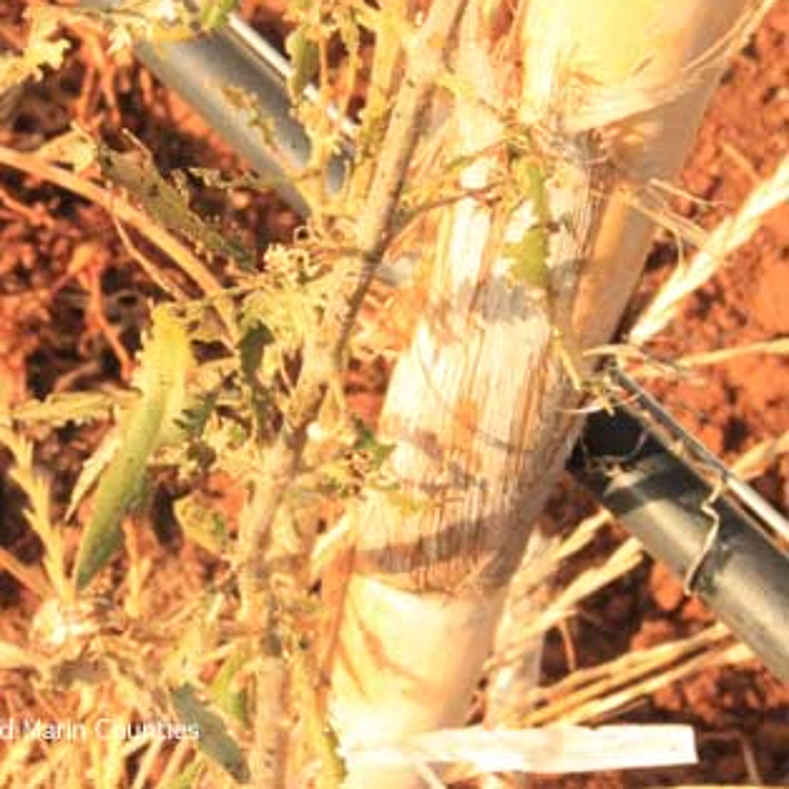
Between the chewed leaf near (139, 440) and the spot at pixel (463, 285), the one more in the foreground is the chewed leaf near (139, 440).
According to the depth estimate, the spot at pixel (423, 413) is 56.7 cm from the camera.
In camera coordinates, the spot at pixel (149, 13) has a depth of 40.8 cm.
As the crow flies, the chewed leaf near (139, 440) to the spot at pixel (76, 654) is 10.0 cm.
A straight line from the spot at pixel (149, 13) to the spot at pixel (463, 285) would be 15.5 cm long.
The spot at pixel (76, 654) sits 48.4 cm from the camera.
